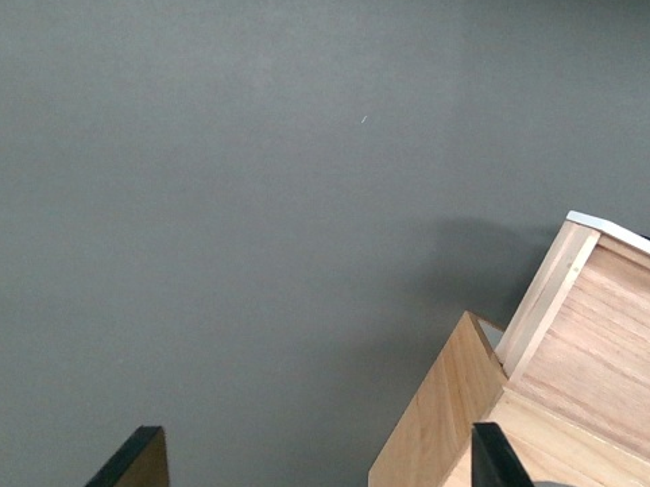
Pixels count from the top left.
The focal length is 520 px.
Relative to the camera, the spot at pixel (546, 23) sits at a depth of 548 mm.
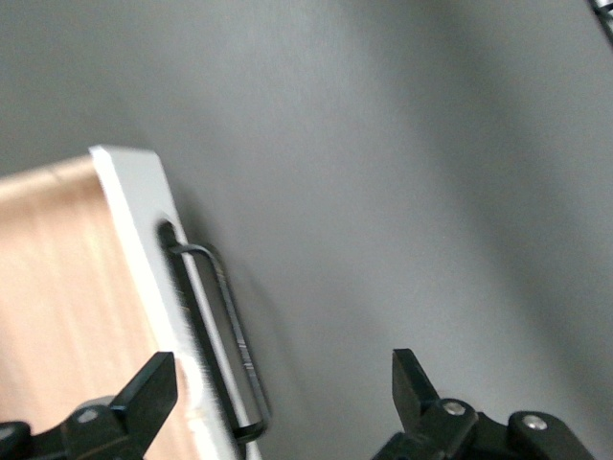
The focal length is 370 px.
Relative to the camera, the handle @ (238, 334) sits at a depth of 294 mm.
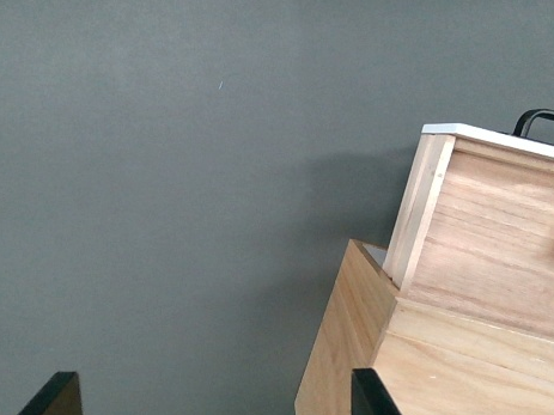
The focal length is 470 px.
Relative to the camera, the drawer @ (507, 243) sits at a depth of 496 mm.
